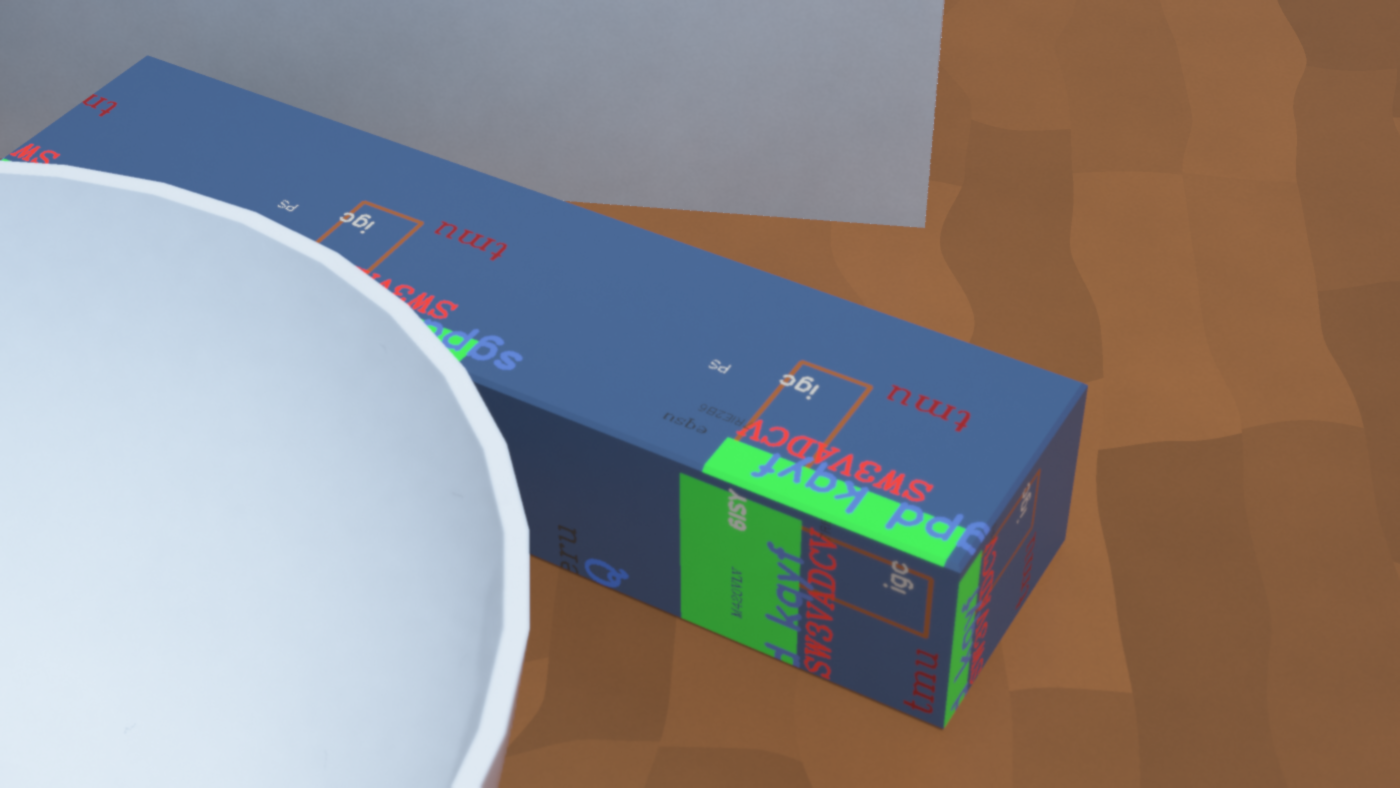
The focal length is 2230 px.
dist the surface at [61, 156] to the box at [667, 394]: 13.0 centimetres
camera-to-box at [667, 394] distance: 35.9 centimetres
depth reading for the surface at [265, 412]: 33.8 centimetres
the surface at [407, 188] z-depth: 40.1 centimetres
true distance the surface at [1019, 209] to the surface at [265, 412]: 18.2 centimetres
which nearer the surface at [355, 754] or the surface at [61, 156]: The surface at [355, 754]
